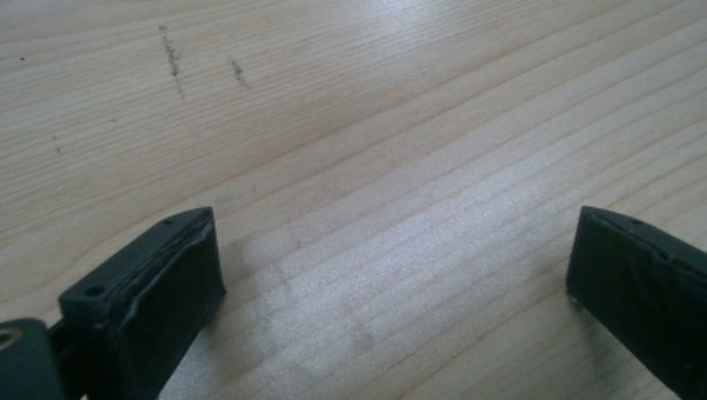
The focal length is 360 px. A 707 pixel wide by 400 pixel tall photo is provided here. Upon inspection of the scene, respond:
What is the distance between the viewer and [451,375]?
0.088 meters

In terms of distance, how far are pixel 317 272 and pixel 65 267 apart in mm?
71

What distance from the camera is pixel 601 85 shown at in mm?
129

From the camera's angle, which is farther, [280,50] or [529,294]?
[280,50]

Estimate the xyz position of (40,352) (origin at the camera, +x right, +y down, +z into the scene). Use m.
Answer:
(-0.043, 0.021, 0.050)

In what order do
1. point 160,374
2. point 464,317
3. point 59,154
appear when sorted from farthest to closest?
point 59,154
point 464,317
point 160,374

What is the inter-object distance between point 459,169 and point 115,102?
12.1 centimetres

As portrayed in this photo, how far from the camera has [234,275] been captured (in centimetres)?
9.9

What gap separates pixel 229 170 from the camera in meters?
0.114

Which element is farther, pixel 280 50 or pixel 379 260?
pixel 280 50

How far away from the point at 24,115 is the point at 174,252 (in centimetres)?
10.6

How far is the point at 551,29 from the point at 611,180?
69mm

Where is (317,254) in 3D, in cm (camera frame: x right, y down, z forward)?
(-1.0, 1.5, 10.2)

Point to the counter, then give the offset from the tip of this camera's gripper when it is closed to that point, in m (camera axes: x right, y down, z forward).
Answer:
[350,125], offset (-0.011, -0.032, 0.008)

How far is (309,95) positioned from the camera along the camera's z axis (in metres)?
0.127

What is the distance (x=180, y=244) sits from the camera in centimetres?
7.1

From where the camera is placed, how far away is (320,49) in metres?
0.138

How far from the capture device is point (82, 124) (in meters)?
0.123
